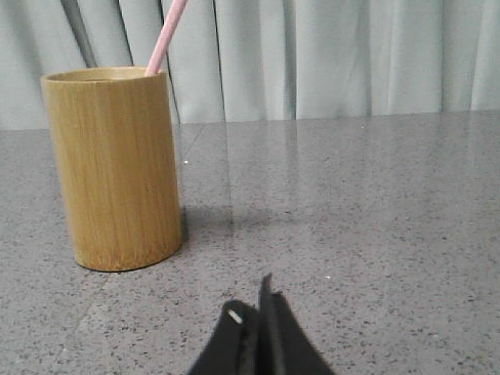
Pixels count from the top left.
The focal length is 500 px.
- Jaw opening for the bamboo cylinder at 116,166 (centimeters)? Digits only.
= 7.6
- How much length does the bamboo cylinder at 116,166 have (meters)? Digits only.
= 0.150
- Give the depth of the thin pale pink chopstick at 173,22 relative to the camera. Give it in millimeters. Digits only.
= 320
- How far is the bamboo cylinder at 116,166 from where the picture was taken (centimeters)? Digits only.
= 32.5
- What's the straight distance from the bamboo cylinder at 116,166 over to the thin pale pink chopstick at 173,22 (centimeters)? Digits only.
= 9.9
